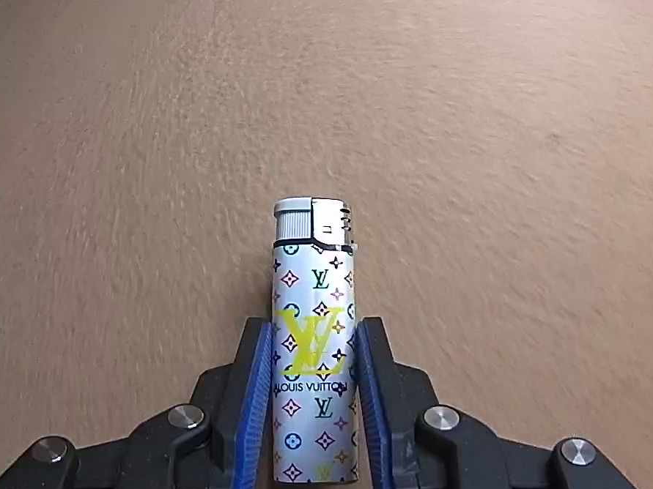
Q: If I'm looking through this camera, how far away is the patterned lighter at (316, 442)?
A: 4.3 inches from the camera.
Q: What does the patterned lighter at (316, 442) measure across?
A: Close to 0.8 inches.
